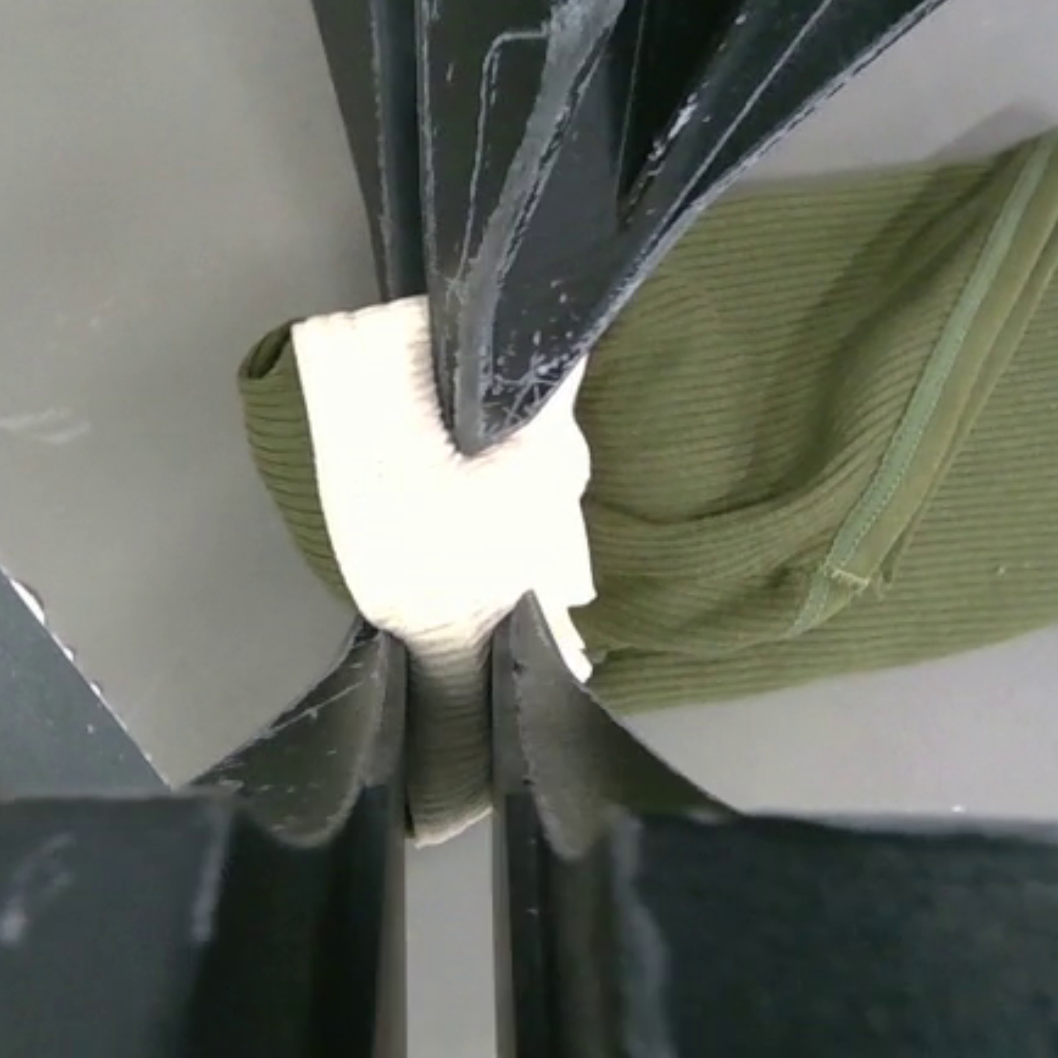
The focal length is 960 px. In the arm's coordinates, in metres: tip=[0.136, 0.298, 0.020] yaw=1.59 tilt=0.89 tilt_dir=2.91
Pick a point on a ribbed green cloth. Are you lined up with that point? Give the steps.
Ribbed green cloth: pixel (908, 418)
Going straight down, the gripper lands at: (438, 599)
Error right in the image ≈ 0.079 m
Error up in the image ≈ 0.031 m
Image right, in the arm's axes = (cos(yaw), sin(yaw)) = (cos(1.59), sin(1.59)) = (-0.019, 1.000)
Image up, in the arm's axes = (-sin(yaw), cos(yaw)) = (-1.000, -0.019)
Move = error right × image right + error up × image up = 0.079 × (-0.019, 1.000) + 0.031 × (-1.000, -0.019) = (-0.033, 0.078) m
New position = tip + move = (0.136, 0.298) + (-0.033, 0.078) = (0.103, 0.376) m
Distance to move = √((-0.033)² + 0.078²) = 0.085 m
Lined up (within 0.02 m)? 0.085 ≥ 0.02, so no
